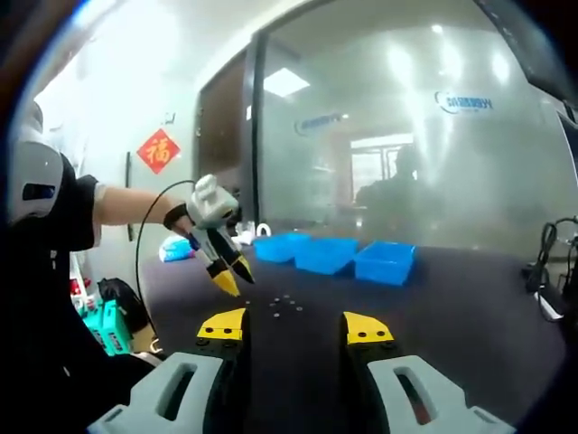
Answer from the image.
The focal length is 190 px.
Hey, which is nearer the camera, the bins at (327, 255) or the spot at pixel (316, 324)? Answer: spot at pixel (316, 324)
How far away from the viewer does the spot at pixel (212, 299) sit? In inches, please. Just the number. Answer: 12.5
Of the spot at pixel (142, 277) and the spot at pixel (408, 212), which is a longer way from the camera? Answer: spot at pixel (408, 212)
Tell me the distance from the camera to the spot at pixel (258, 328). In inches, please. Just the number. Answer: 9.3
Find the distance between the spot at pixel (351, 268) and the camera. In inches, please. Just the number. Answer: 18.2
